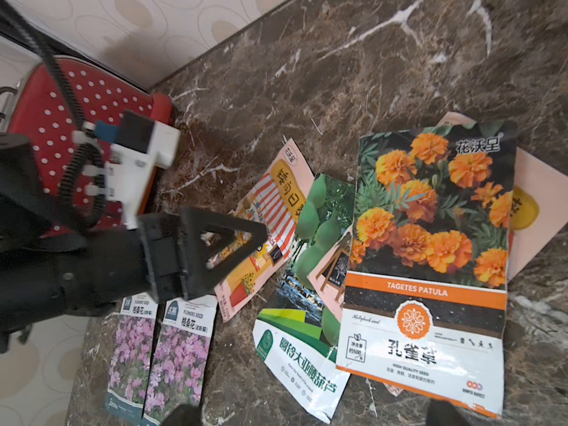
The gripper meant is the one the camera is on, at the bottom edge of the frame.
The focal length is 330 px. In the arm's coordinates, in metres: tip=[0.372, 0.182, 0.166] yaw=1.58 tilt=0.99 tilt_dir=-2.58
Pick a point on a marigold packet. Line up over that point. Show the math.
Marigold packet: pixel (427, 295)
Where the gripper would land: (467, 385)
Offset right in the picture ≈ -0.017 m
Offset up in the picture ≈ 0.052 m
Picture right, in the arm's axes = (cos(yaw), sin(yaw)) = (cos(1.58), sin(1.58)) = (-0.009, 1.000)
Picture up, in the arm's axes = (-sin(yaw), cos(yaw)) = (-1.000, -0.009)
Move = offset right × picture right + offset up × picture up = -0.017 × (-0.009, 1.000) + 0.052 × (-1.000, -0.009) = (-0.052, -0.017) m
Goal = tip + move = (0.372, 0.182) + (-0.052, -0.017) = (0.320, 0.165) m
Length of the move = √((-0.052)² + (-0.017)²) = 0.055 m
Lined up before moving (within 0.02 m)? 0.055 ≥ 0.02, so no
